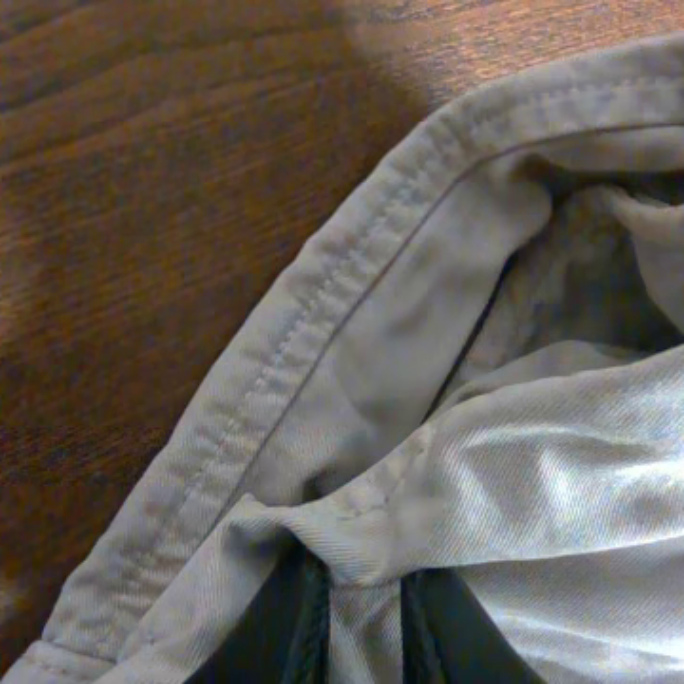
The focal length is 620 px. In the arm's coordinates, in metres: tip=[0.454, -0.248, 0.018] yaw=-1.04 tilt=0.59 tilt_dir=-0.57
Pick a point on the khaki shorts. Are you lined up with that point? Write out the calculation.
Khaki shorts: pixel (386, 247)
Spot straight below the gripper: (305, 508)
Error right in the image: about 0.018 m
Error up in the image: about 0.046 m
Image right, in the arm's axes = (cos(yaw), sin(yaw)) = (cos(-1.04), sin(-1.04)) = (0.506, -0.862)
Image up, in the arm's axes = (-sin(yaw), cos(yaw)) = (0.862, 0.506)
Move = error right * image right + error up * image up = 0.018 * (0.506, -0.862) + 0.046 * (0.862, 0.506) = (0.049, 0.008) m
Target = tip + move = (0.454, -0.248) + (0.049, 0.008) = (0.503, -0.240) m
Distance to move = sqrt(0.049^2 + 0.008^2) = 0.050 m
Lined up (within 0.02 m)? 0.050 >= 0.02, so no
